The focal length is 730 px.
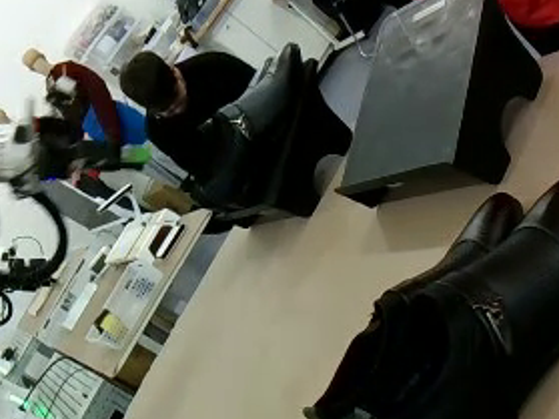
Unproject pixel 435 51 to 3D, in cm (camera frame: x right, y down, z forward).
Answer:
(17.1, -17.6, 77.8)

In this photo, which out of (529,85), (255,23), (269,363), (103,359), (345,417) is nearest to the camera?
(345,417)

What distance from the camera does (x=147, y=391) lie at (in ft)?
3.879

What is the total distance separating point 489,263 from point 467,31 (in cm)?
31.6

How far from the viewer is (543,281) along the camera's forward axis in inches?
19.69

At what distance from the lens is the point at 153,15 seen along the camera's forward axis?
16.474 feet

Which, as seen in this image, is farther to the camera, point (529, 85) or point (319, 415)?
point (529, 85)

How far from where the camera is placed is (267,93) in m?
1.082

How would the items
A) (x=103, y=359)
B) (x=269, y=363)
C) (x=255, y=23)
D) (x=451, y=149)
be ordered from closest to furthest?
(x=451, y=149), (x=269, y=363), (x=103, y=359), (x=255, y=23)

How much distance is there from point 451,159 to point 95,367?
1.636 meters

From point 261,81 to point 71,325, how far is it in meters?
1.649

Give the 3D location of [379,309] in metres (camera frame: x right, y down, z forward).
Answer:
(0.077, 0.075, 0.548)

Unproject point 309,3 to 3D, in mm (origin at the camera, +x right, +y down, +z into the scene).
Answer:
(219, -1473, 5046)

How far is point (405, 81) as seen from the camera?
0.817 meters

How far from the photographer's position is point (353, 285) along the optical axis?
0.828 metres

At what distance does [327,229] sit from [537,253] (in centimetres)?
48.5

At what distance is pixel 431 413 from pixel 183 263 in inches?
65.87

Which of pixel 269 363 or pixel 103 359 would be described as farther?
pixel 103 359

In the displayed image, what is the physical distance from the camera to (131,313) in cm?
210.2

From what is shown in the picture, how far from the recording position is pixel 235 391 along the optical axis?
0.907 m

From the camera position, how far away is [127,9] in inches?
194.87

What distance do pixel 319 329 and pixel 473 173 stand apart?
0.263 metres

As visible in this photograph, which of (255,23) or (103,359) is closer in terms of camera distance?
(103,359)
